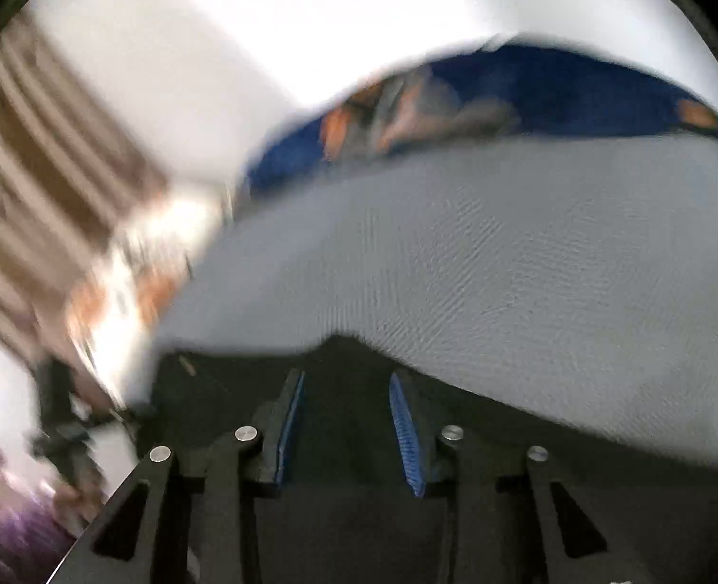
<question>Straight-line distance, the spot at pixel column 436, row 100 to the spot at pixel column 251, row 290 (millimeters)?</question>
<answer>It's about 358 mm.</answer>
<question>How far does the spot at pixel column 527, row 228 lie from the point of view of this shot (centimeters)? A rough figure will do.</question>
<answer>21 cm from the camera.</answer>
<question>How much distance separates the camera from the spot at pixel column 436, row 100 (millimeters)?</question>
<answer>Estimated at 300 mm.</answer>
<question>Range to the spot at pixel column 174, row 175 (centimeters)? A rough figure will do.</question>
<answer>87 cm.</answer>
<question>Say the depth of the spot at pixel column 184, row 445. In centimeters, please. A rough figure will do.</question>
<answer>Roughly 24 cm.</answer>
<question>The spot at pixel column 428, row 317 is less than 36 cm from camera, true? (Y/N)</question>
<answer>Y</answer>
